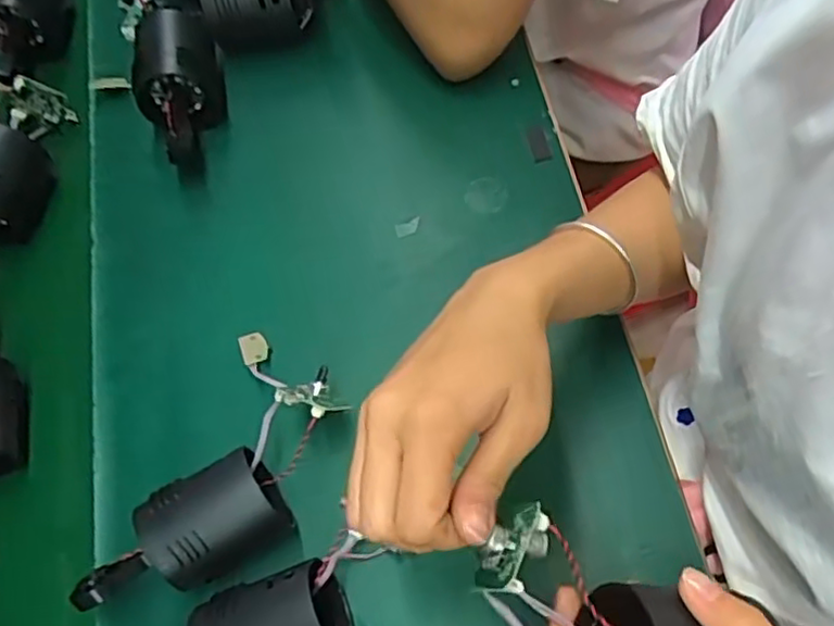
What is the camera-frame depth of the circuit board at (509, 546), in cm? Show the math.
Edges: (477, 581), (548, 515)
Physical size parallel to the image plane ≈ 3.7 cm
Size in the image = √((548 − 477)² + (581 − 515)²) = 97 px
Focal length ≈ 700 px
Depth = focal length × physical size / size in the image = 700 × 3.7 / 97 = 26.7 cm
